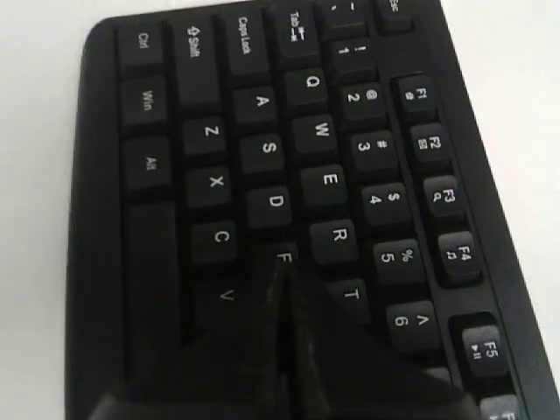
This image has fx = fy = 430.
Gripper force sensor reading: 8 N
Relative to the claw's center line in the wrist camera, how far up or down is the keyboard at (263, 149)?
Shift 3.6cm up to line up.

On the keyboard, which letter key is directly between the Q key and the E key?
The W key is directly between the Q key and the E key.

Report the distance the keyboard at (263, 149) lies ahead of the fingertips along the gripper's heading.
About 4.3cm along the axis.

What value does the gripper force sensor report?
8 N

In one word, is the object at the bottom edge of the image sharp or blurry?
Blurry

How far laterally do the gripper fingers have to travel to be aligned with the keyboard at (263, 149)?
Roughly 0.6cm left for the keyboard at (263, 149).

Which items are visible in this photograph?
A black keyboard, a white surface and a dark, blurred gripper are visible.

